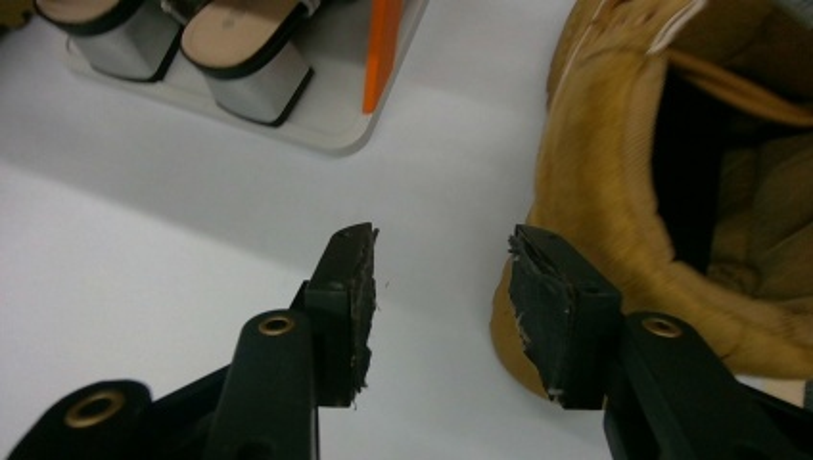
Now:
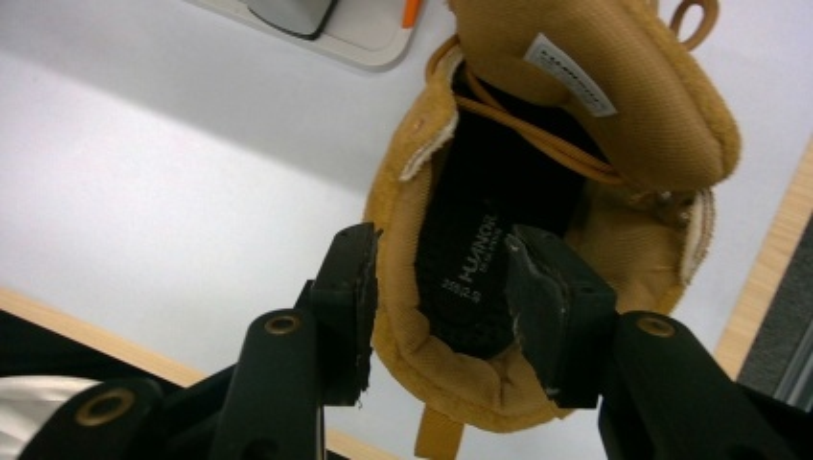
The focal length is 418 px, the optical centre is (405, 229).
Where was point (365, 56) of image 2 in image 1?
[327, 140]
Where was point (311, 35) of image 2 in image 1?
[274, 122]
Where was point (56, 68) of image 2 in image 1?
[20, 164]
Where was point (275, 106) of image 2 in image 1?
[235, 192]
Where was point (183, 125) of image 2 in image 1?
[137, 214]
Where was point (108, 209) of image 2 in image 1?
[38, 306]
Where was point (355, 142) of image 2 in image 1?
[316, 225]
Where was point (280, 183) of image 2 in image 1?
[233, 269]
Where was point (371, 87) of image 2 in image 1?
[333, 170]
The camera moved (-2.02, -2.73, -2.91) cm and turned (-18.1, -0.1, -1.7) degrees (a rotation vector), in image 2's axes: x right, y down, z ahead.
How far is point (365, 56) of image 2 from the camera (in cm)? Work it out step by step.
Same point in image 1: (327, 140)
Lens distortion: small
Without the rotation = (327, 140) rotated by (18.1, 0.1, 1.7) degrees = (323, -16)
Disparity in y = -16 - 56 = -72 px
Pixels from centre = -16 - 229 = -245 px
Depth = (focal length × move down - pixels from centre × move ahead) / disparity = (418 × (-2.73) - (-245) × (-2.91)) / (-72) = (-1141.14 - 712.95) / (-72) = -1854.09 / (-72) = 25.8 cm
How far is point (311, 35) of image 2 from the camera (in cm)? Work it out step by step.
Same point in image 1: (274, 122)
Lens distortion: small
Without the rotation = (274, 122) rotated by (18.1, 0.1, 1.7) degrees = (261, -41)
Disparity in y = -41 - 35 = -76 px
Pixels from centre = -41 - 229 = -270 px
Depth = (focal length × move down - pixels from centre × move ahead) / disparity = (418 × (-2.73) - (-270) × (-2.91)) / (-76) = (-1141.14 - 785.7) / (-76) = -1926.84 / (-76) = 25.4 cm
